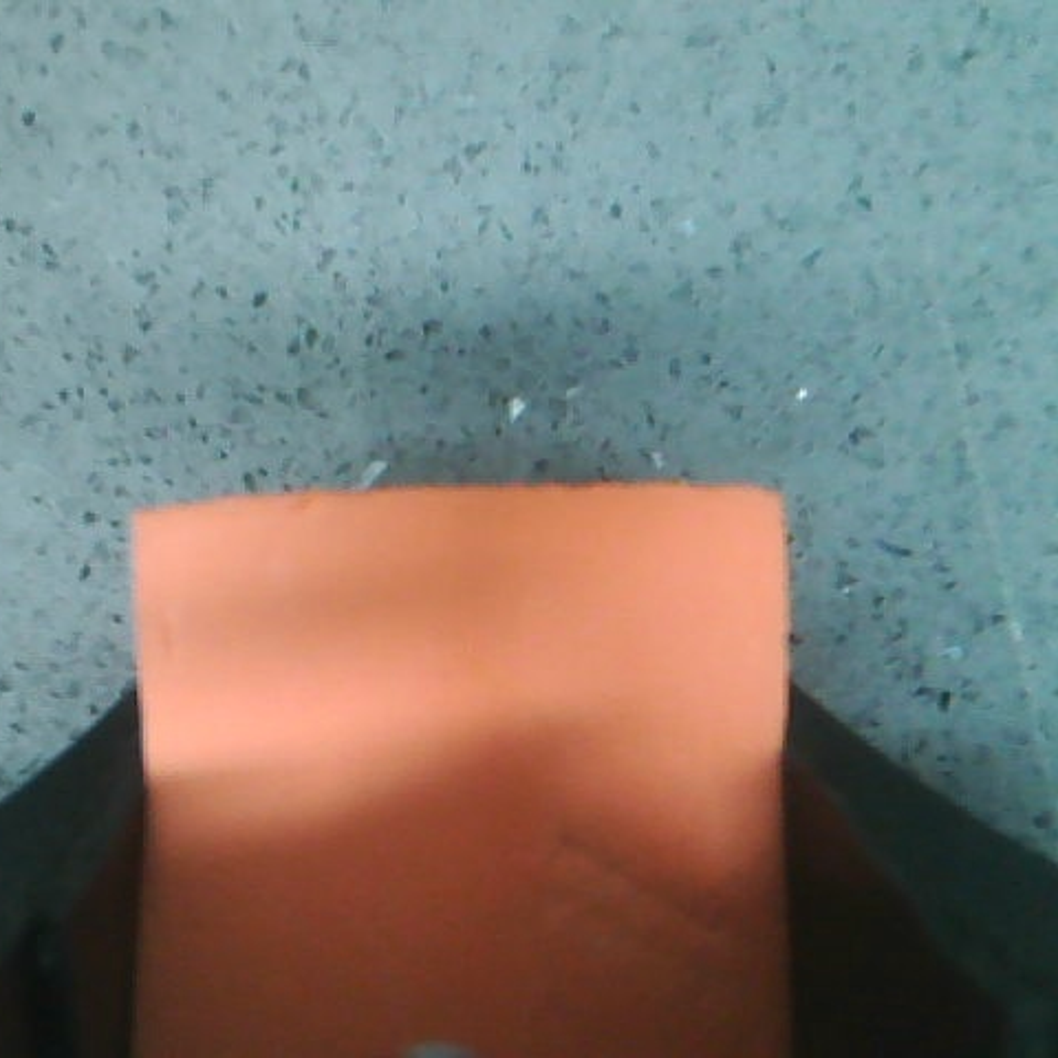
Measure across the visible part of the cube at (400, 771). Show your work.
Physical span ≈ 5.4 cm
Edge pixels: (146, 771), (781, 771)
Span in pixels = 781 - 146 = 635 px
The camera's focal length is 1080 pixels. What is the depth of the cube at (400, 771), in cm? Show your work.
Distance from the camera = focal length * physical span / span in pixels = 1080 * 5.4 / 635 = 9.2 cm
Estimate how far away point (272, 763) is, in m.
0.089
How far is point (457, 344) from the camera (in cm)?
16.7
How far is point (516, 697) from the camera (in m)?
0.091
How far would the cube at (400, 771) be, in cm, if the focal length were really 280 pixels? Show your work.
Distance from the camera = focal length * physical span / span in pixels = 280 * 5.4 / 635 = 2.4 cm
